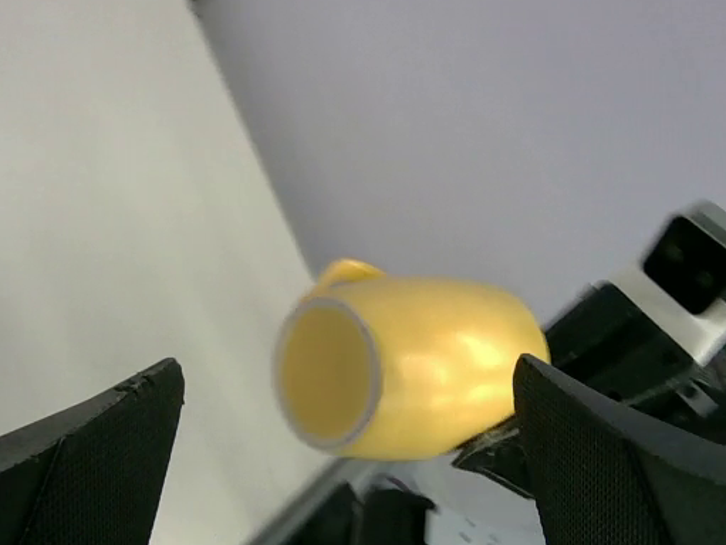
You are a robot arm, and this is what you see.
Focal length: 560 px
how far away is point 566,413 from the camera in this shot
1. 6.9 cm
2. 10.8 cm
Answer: 2. 10.8 cm
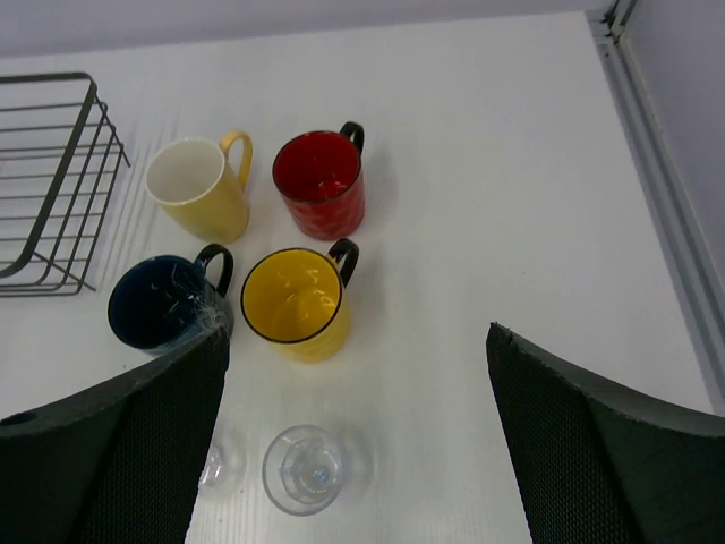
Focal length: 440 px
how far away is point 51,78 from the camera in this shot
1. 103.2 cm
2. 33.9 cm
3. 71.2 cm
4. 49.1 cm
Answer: 4. 49.1 cm
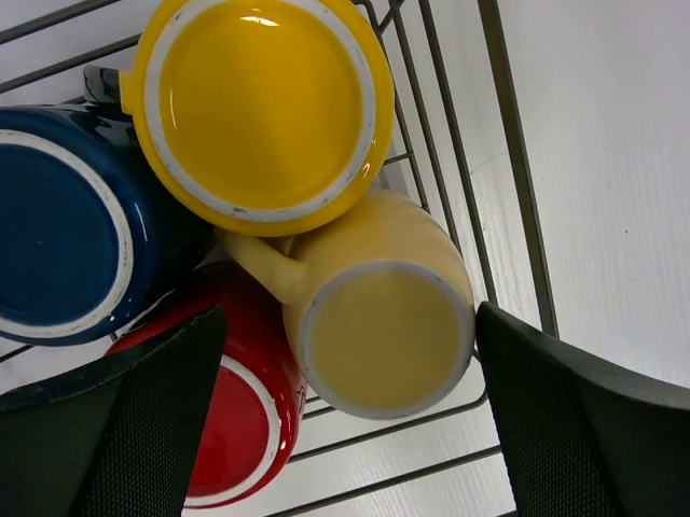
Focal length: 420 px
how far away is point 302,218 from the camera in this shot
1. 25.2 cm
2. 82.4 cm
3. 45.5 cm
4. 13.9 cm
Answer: 4. 13.9 cm
